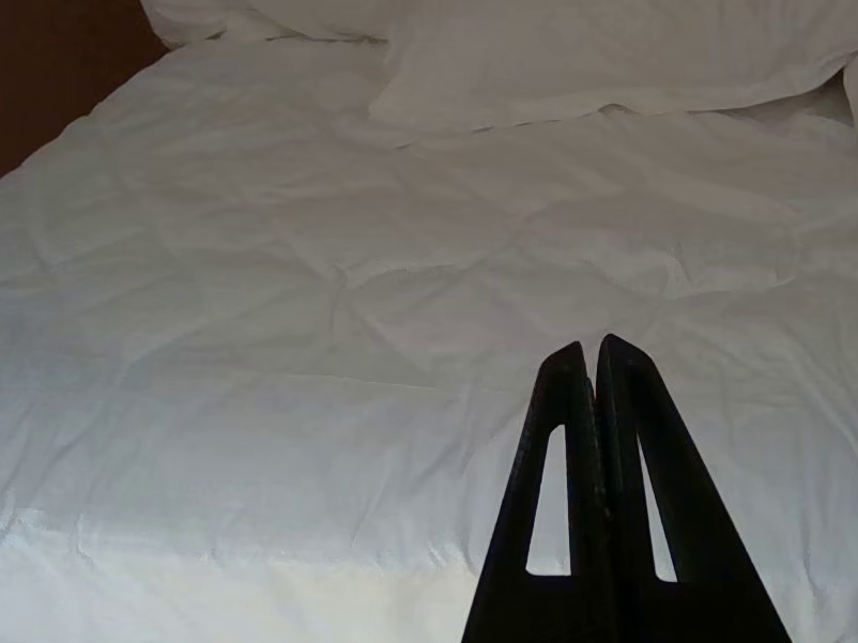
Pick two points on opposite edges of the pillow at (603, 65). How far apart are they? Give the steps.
Real span ≈ 59.2 cm
Edges: (387, 65), (843, 65)
Apparent span = 843 - 387 = 456 px
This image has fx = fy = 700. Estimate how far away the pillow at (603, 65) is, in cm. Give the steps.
Depth = focal length · real span / apparent span = 700 · 59.2 / 456 = 90.9 cm
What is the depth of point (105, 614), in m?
0.56
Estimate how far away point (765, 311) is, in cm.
62.9
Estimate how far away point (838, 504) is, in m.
0.49
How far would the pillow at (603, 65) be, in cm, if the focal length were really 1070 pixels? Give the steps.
Depth = focal length · real span / apparent span = 1070 · 59.2 / 456 = 138.9 cm
